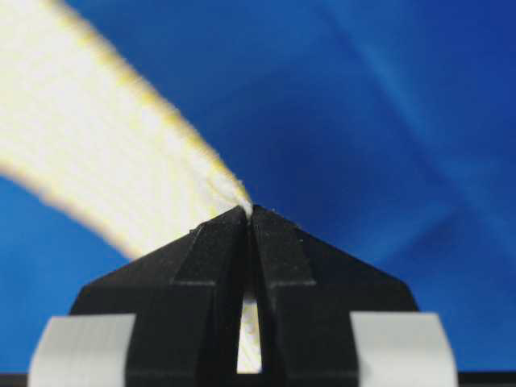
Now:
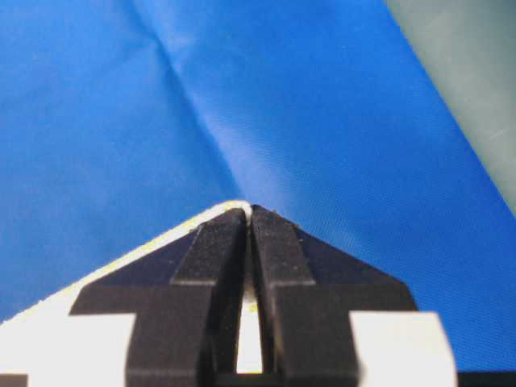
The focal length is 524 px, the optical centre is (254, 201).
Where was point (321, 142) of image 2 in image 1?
out of view
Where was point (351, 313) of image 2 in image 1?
on the gripper
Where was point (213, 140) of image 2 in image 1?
out of view
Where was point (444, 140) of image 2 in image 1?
out of view
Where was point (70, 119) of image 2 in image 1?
out of view
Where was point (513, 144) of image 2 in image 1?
out of view
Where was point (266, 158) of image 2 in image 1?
out of view
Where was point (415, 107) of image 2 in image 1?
out of view
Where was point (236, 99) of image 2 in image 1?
out of view
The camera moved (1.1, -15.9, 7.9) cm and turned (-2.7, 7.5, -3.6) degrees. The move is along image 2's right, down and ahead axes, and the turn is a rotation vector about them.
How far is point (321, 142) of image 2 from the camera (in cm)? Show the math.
Match in image 1: out of view, so can't triangulate
Depth ≈ 28.0 cm
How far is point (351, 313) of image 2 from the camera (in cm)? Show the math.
Match in image 1: it moves with the camera, so can't triangulate
Depth ≈ 7.7 cm
